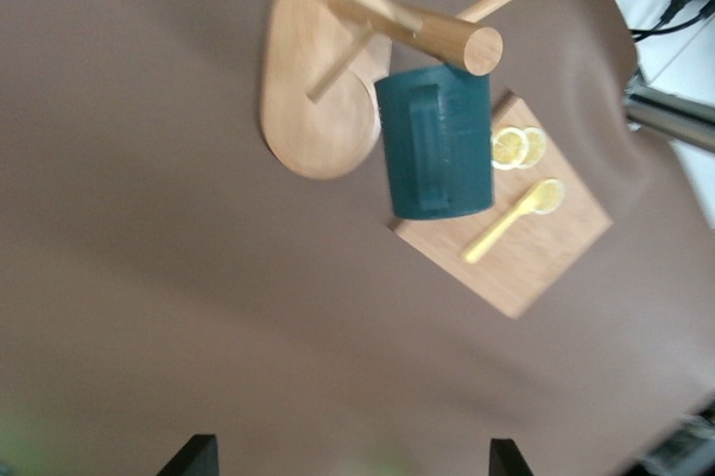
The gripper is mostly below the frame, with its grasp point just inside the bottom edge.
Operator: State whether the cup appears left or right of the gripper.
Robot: right
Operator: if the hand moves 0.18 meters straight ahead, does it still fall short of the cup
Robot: no
